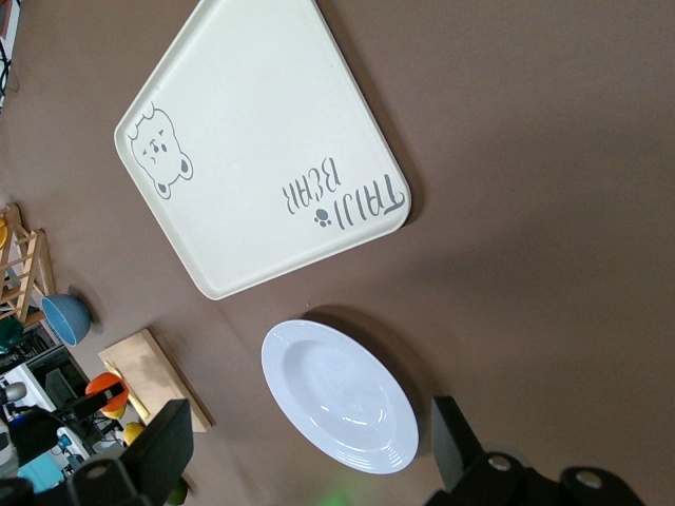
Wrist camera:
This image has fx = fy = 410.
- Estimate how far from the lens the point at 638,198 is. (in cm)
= 25.4
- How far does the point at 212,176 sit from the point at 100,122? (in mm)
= 234
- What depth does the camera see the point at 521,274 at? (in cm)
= 31.9
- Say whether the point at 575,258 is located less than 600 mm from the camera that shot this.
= Yes.
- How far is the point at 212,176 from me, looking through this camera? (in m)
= 0.478
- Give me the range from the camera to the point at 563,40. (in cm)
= 24.3
